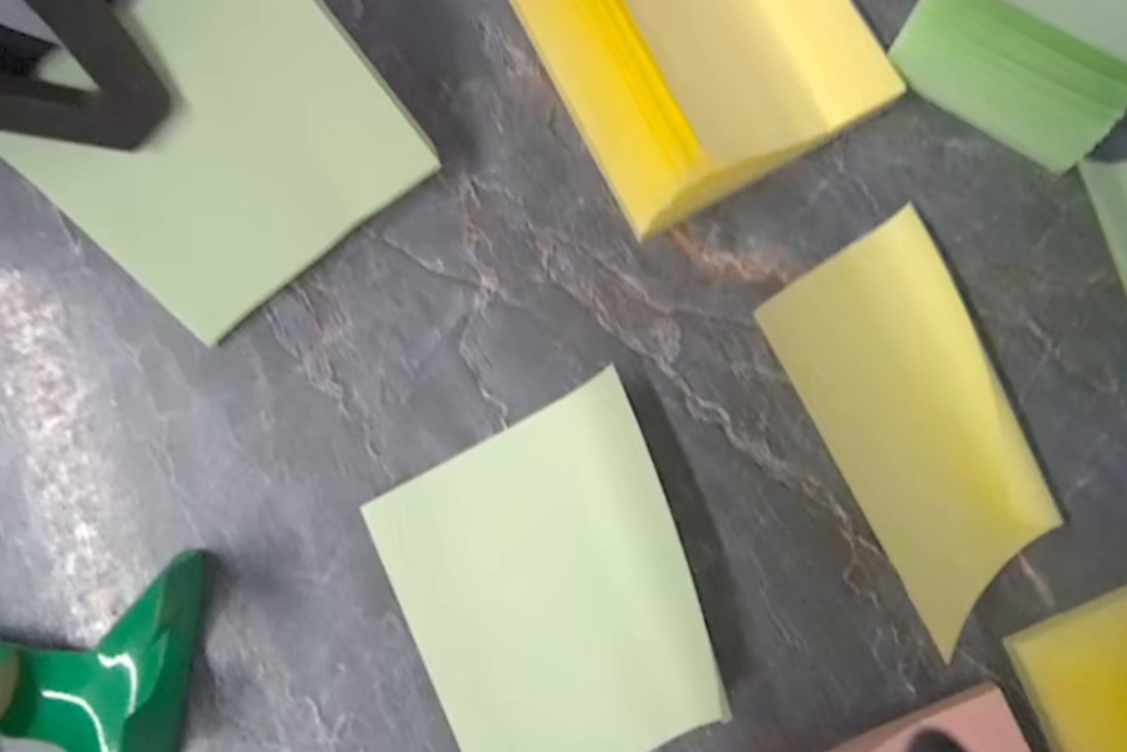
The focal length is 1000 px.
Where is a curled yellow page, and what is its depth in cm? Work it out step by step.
Location: (873, 337)
Edge pixels: (846, 477), (1004, 390)
Apparent span = √((1004 − 846)² + (477 − 390)²) = 180 px
Actual span ≈ 4.2 cm
Depth = focal length × actual span / apparent span = 1000 × 4.2 / 180 = 23.3 cm
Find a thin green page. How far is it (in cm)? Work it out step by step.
Location: (288, 145)
Edge pixels: (87, 233), (343, 31)
Apparent span = √((343 − 87)² + (233 − 31)²) = 326 px
Actual span ≈ 7.2 cm
Depth = focal length × actual span / apparent span = 1000 × 7.2 / 326 = 22.1 cm
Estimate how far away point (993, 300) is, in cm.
25.1
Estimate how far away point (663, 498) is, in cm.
23.6
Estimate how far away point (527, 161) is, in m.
0.269
